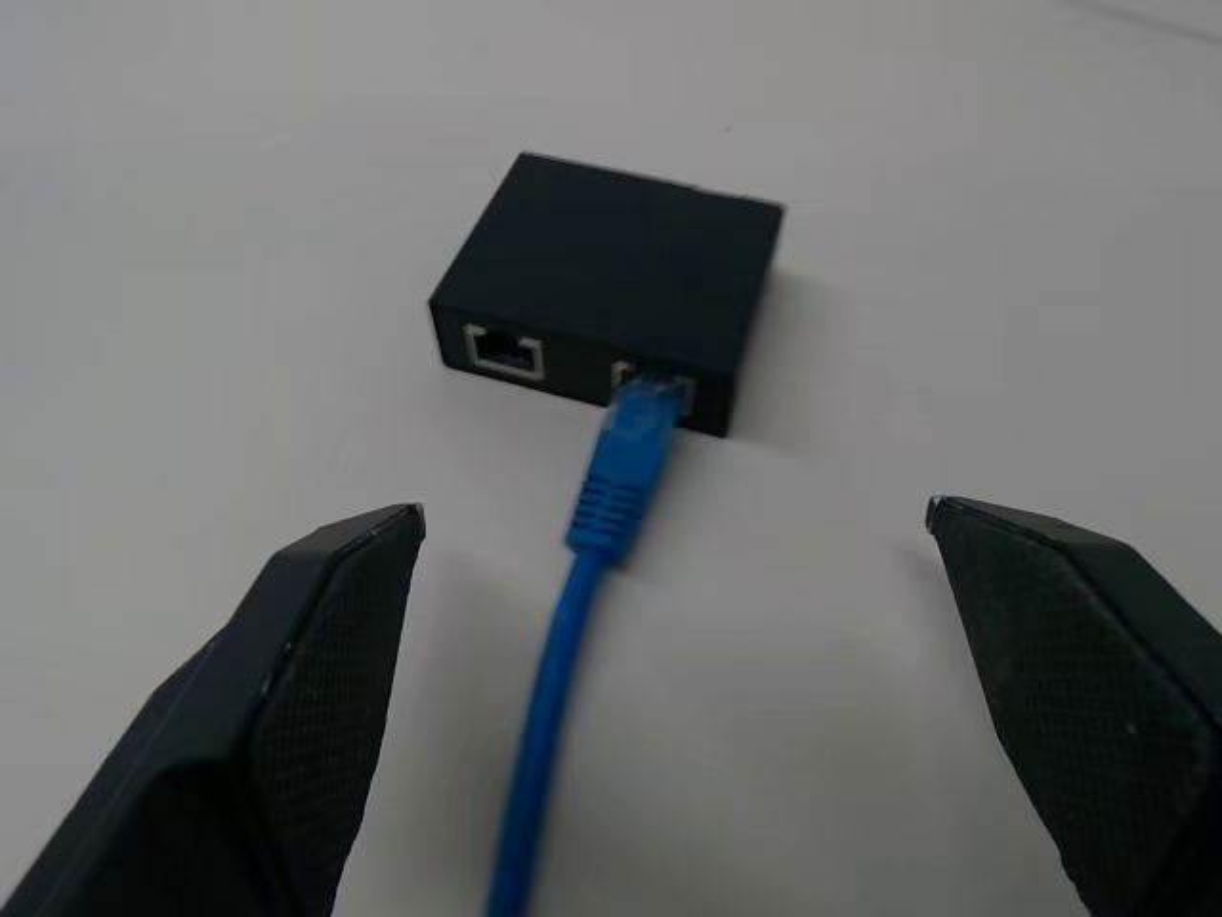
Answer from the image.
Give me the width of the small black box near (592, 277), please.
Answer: 5.2 centimeters
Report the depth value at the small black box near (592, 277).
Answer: 12.9 centimeters
